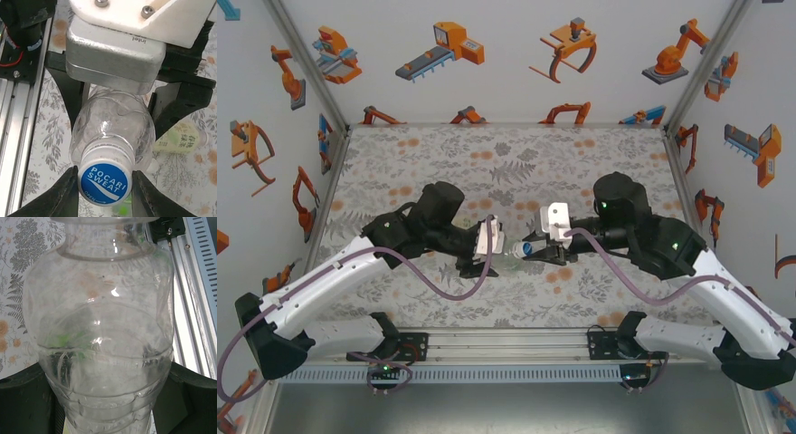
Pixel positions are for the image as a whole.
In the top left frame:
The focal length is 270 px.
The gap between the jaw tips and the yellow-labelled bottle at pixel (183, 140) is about 375 mm.
